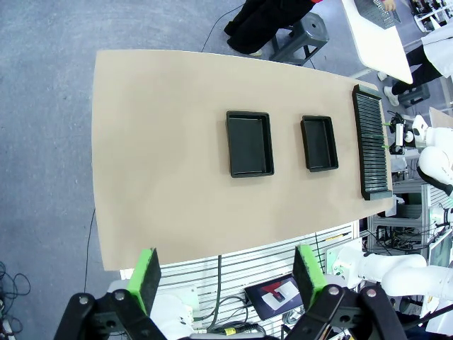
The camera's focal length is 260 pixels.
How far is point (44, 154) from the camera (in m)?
1.24
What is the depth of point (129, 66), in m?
0.62
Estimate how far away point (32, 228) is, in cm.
118.3
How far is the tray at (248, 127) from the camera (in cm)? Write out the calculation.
Actual size ≈ 18.7 cm
Edge pixels: (247, 112), (252, 176)
Size in pixels = √((252 − 247)² + (176 − 112)²) = 64 px
Depth = focal length × actual size ÷ size in pixels = 260 × 18.7 ÷ 64 = 76.0 cm
